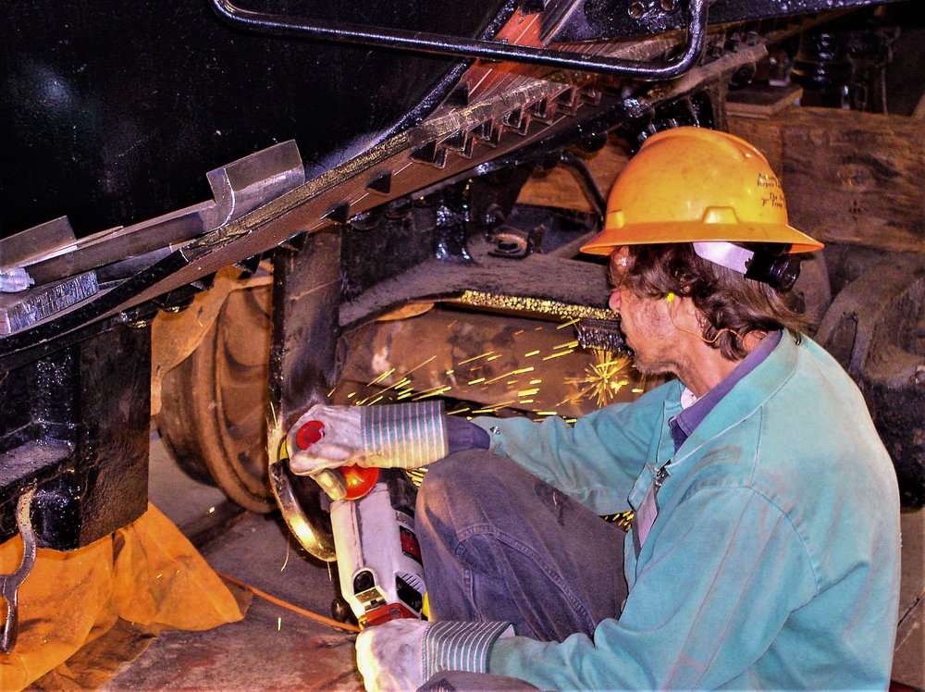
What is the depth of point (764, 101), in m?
3.65
